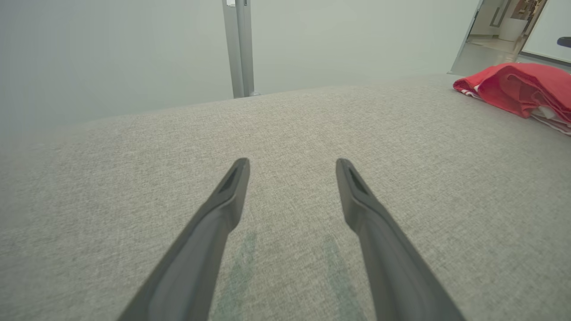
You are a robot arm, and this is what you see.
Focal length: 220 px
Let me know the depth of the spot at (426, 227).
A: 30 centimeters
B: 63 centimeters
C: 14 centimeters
C

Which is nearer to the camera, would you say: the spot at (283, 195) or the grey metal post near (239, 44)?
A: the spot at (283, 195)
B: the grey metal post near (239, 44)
A

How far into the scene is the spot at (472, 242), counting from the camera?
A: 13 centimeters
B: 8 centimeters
A

